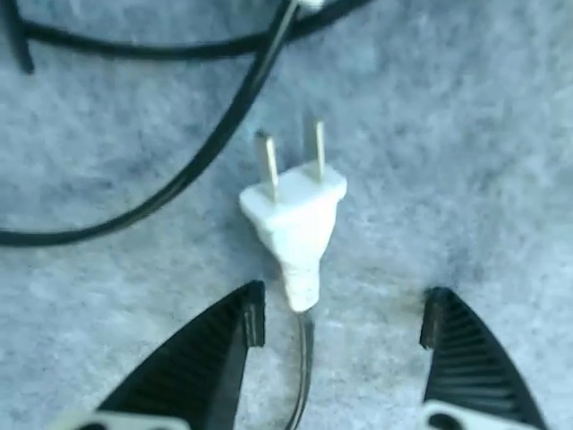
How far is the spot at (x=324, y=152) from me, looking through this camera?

around 10.2 centimeters

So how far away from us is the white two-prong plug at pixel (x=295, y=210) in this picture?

around 9.3 centimeters

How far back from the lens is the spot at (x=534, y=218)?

around 10.6 centimeters

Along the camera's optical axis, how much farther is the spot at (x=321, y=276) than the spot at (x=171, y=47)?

around 2.6 centimeters

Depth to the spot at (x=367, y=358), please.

around 13.2 centimeters

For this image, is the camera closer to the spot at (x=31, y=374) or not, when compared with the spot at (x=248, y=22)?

no

